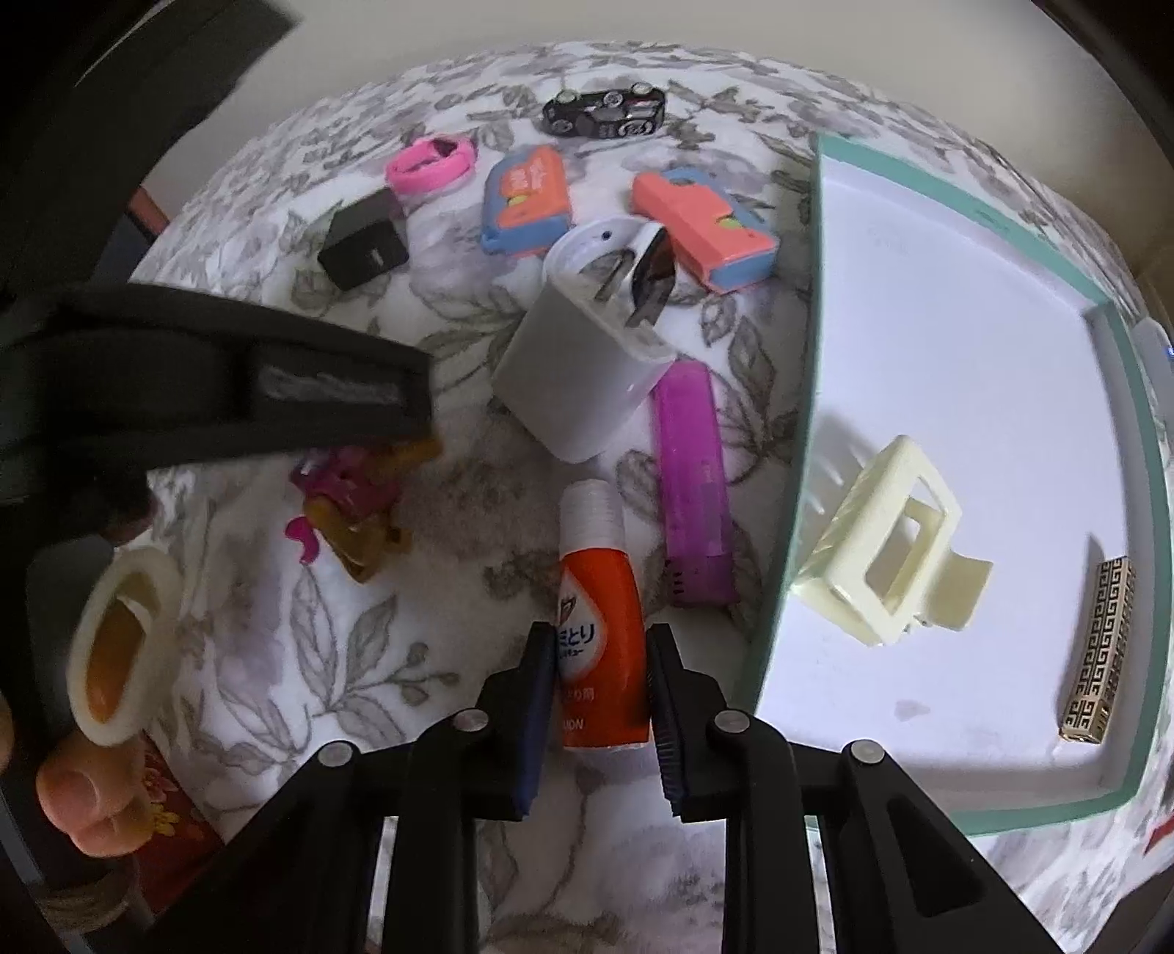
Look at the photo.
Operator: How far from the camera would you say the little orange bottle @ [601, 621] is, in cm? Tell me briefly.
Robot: The distance between the lens and the little orange bottle @ [601, 621] is 11.0 cm.
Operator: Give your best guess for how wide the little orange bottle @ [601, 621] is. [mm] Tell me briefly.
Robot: The little orange bottle @ [601, 621] measures 22 mm across.
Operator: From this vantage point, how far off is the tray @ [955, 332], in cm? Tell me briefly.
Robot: Along the camera's viewing axis, the tray @ [955, 332] is 14.3 cm out.
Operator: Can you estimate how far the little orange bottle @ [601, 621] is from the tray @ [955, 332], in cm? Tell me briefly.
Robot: Measured in 3D, the distance from the tray @ [955, 332] to the little orange bottle @ [601, 621] is 19.8 cm.
